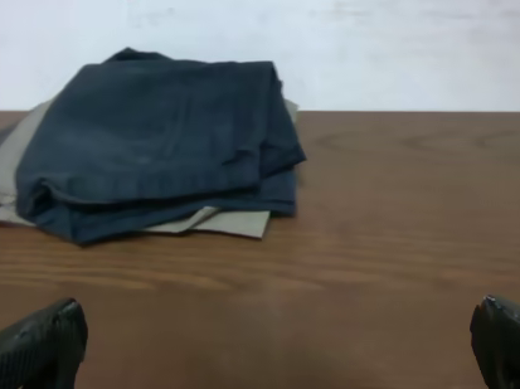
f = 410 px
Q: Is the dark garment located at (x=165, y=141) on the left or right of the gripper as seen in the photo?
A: left
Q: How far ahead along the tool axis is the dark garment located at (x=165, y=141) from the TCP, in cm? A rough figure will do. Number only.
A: 29
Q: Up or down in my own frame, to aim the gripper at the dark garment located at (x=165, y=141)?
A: down
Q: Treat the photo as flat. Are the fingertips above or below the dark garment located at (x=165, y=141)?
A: below
